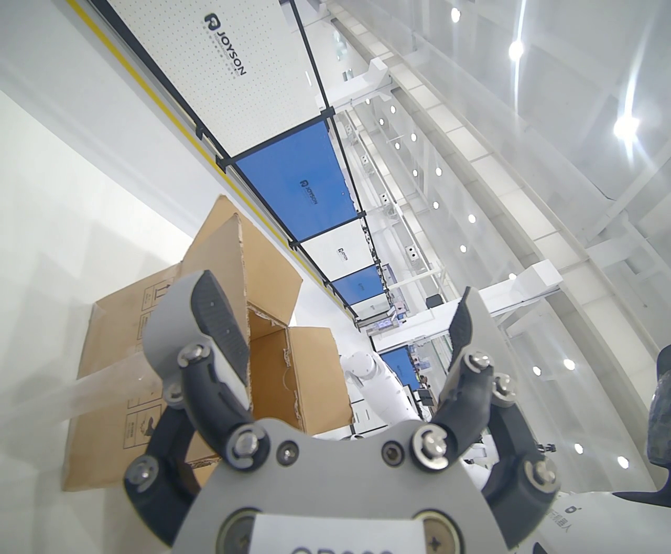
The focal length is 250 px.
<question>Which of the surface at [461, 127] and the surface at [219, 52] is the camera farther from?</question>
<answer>the surface at [461, 127]</answer>
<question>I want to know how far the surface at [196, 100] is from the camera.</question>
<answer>1.88m</answer>
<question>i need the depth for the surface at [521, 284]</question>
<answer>5.92m</answer>
